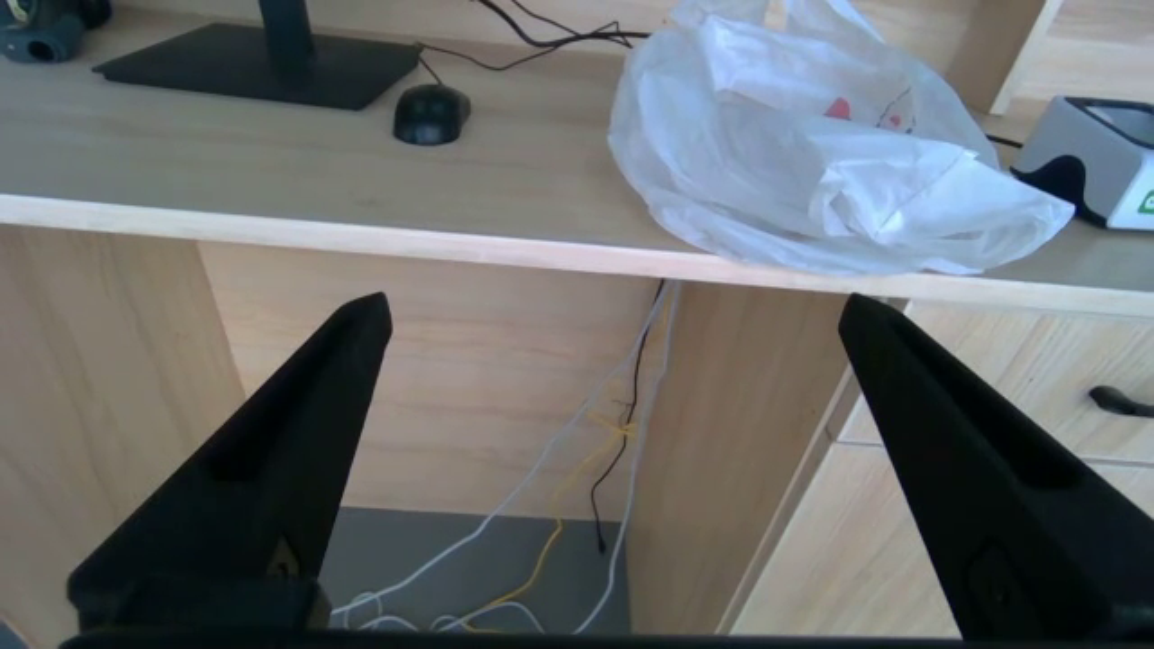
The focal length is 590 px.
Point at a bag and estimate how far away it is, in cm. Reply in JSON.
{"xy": [830, 146], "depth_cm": 23.5}
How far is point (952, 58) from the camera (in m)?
0.715
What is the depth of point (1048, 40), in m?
0.723
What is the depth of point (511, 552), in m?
1.141
